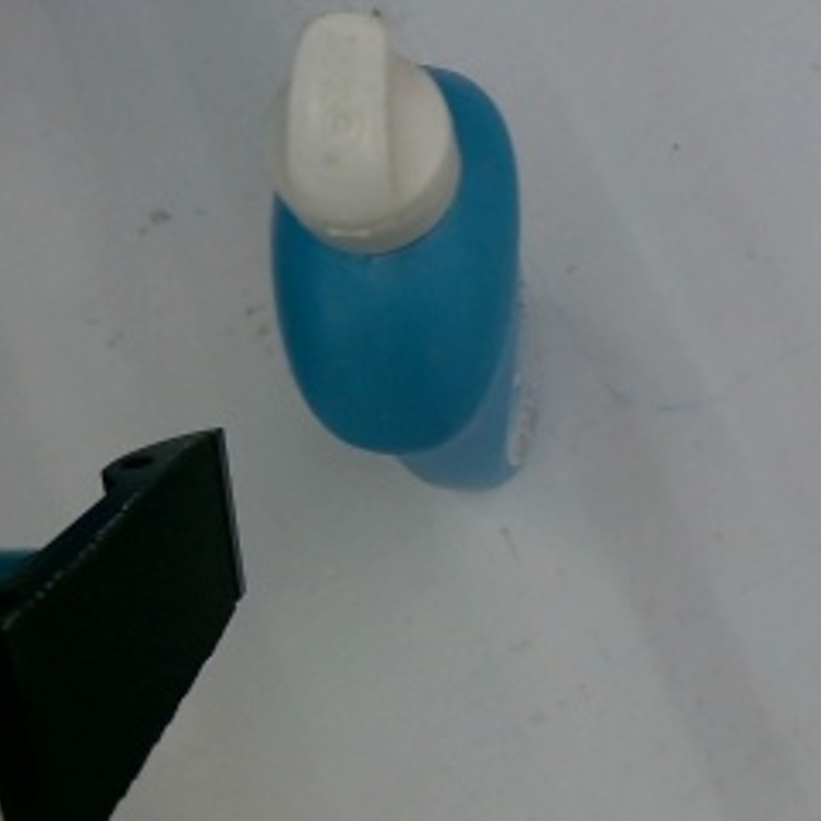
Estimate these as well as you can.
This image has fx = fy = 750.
Before I do anything, I need to know how wide the white cap is. Use a full sentence. The white cap is roughly 3.3 cm across.
What's the distance to the white cap from the camera position? Use a full sentence. The z-distance from the camera to the white cap is 11.6 cm.
